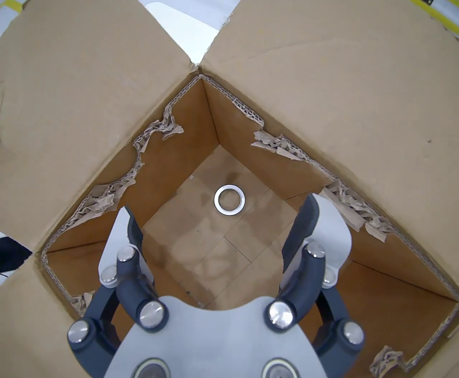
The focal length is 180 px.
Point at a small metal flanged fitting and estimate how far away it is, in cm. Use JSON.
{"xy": [235, 188], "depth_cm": 28.9}
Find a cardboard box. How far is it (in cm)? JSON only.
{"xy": [302, 96], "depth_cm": 13.2}
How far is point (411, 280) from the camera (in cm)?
15.8
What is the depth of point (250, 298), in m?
0.28
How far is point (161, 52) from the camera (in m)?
0.14
